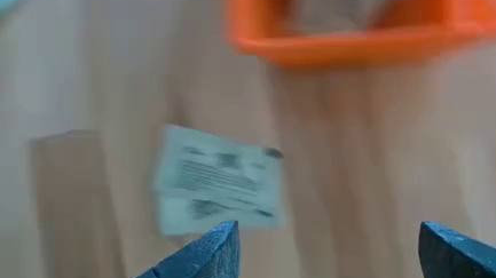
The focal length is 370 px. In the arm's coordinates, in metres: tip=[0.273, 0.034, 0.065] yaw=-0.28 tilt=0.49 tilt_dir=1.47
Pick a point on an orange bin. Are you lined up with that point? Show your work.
Orange bin: at (470, 5)
Where the gripper would land: (334, 227)
Offset right in the picture ~ 0.061 m
Offset up in the picture ~ 0.099 m
Picture right, in the arm's axes = (cos(yaw), sin(yaw)) = (cos(-0.28), sin(-0.28)) = (0.961, -0.276)
Picture up, in the arm's axes = (-sin(yaw), cos(yaw)) = (0.276, 0.961)
Move = offset right * picture right + offset up * picture up = 0.061 * (0.961, -0.276) + 0.099 * (0.276, 0.961) = (0.086, 0.078) m
Target = tip + move = (0.273, 0.034) + (0.086, 0.078) = (0.359, 0.112) m
Distance to move = sqrt(0.086**2 + 0.078**2) = 0.116 m
Lined up (within 0.02 m)? 0.116 >= 0.02, so no
